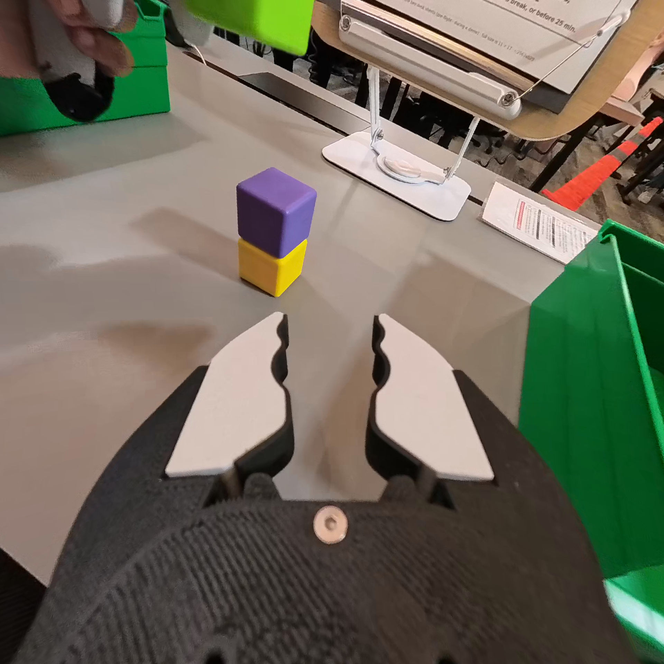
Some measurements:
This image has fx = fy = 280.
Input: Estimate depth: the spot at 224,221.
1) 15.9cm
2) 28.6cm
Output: 2
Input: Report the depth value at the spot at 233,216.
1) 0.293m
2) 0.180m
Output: 1
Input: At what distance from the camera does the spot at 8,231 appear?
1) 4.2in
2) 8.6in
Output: 2
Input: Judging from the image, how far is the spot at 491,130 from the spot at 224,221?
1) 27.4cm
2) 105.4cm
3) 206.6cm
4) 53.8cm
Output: 3
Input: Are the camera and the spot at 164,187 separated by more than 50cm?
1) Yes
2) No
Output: 2
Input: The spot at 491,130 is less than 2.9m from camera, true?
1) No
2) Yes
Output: 2
